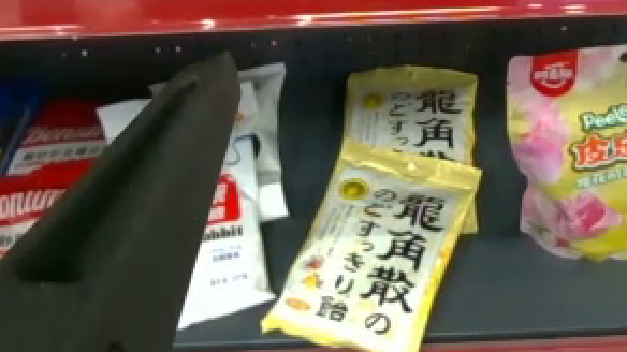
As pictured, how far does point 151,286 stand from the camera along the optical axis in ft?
0.317

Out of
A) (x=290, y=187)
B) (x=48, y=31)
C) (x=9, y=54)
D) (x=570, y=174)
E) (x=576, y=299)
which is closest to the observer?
(x=48, y=31)

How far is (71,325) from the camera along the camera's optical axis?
3.15 inches

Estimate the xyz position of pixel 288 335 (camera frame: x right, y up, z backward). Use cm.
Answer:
(-1.7, -12.8, -59.4)

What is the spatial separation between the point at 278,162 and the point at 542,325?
0.935 feet

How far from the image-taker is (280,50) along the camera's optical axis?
72.6 centimetres

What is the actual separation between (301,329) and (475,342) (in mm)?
139

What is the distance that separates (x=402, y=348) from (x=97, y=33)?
14.59 inches

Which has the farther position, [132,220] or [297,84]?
[297,84]

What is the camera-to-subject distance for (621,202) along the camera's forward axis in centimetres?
52.9

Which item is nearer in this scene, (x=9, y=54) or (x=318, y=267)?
(x=318, y=267)

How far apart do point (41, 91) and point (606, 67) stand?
57.9cm

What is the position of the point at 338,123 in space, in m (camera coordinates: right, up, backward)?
(0.026, 0.052, -0.708)

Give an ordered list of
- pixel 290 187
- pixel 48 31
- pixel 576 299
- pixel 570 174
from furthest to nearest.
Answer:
pixel 290 187, pixel 576 299, pixel 570 174, pixel 48 31

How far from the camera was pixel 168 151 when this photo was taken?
10.5cm

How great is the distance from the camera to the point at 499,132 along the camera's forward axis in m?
0.670

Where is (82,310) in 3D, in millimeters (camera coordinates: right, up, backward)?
(-24, -14, -81)

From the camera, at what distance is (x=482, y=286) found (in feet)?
1.943

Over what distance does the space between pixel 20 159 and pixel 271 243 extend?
0.259 meters

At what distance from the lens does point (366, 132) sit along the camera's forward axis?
2.177 ft

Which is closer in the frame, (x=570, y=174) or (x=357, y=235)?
(x=570, y=174)

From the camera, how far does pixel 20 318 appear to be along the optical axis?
0.081m
